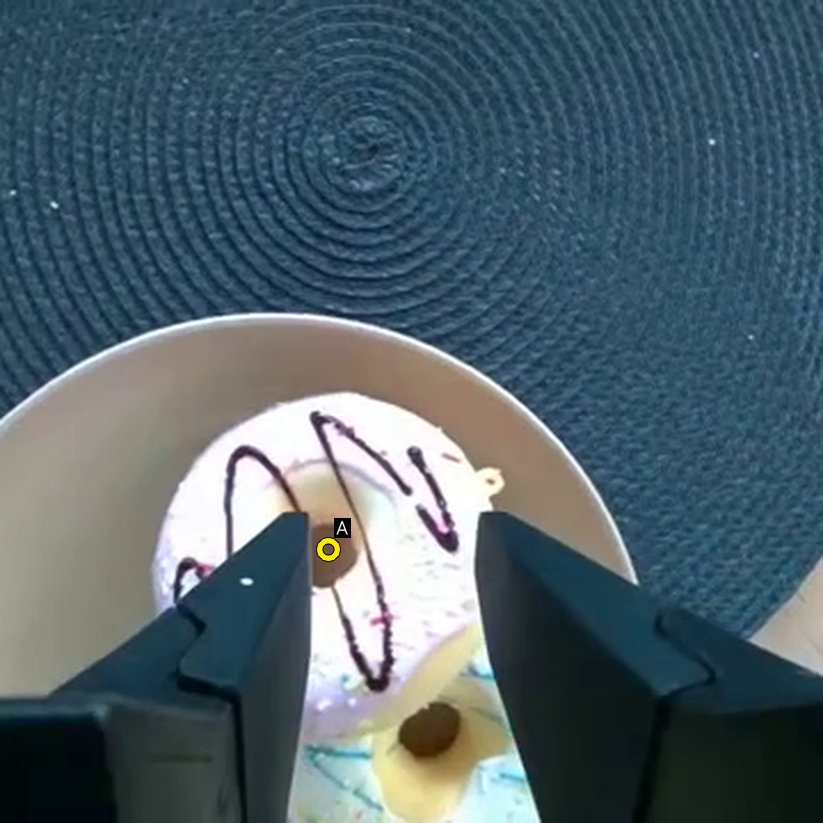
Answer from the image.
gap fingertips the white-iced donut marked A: 6.9 cm
